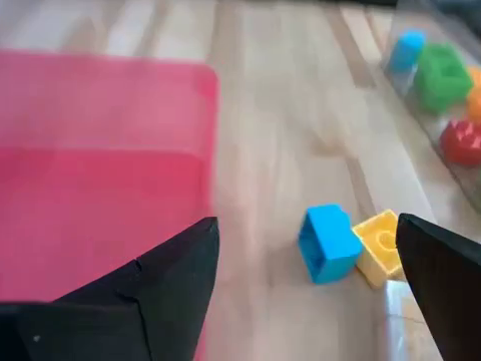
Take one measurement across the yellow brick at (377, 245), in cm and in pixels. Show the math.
True size ≈ 4.0 cm
Edge pixels: (374, 215), (382, 286)
Size in pixels = √((382 − 374)² + (286 − 215)²) = 71 px
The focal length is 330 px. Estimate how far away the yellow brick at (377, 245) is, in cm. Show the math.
Distance = focal length × true size ÷ size in pixels = 330 × 4.0 ÷ 71 = 18.6 cm
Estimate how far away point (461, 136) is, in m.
0.26
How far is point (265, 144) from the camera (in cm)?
25.6
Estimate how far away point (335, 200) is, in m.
0.23
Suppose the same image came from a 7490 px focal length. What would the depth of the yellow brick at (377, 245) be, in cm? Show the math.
Distance = focal length × true size ÷ size in pixels = 7490 × 4.0 ÷ 71 = 422.0 cm
